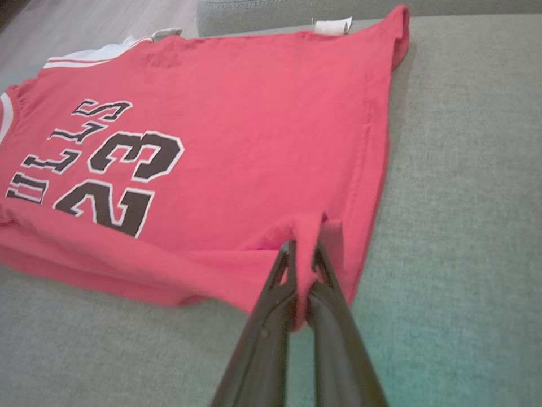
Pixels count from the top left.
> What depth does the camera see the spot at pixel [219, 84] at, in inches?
~9.6 inches
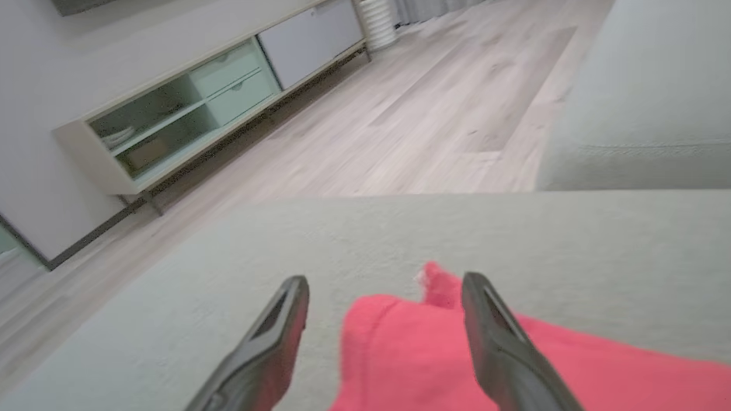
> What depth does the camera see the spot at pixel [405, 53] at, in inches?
~110.9 inches
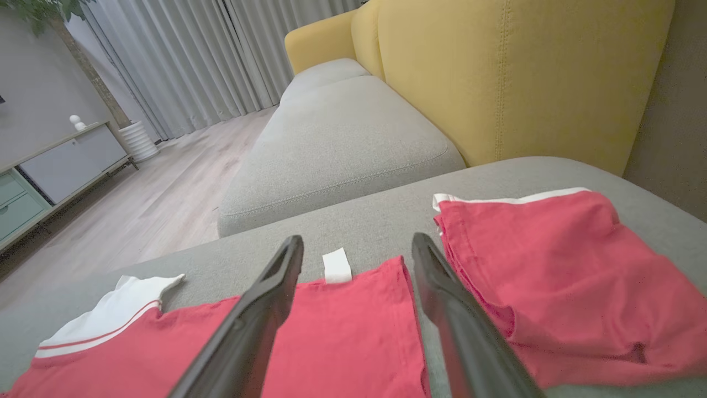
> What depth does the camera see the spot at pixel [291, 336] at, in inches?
~8.9 inches
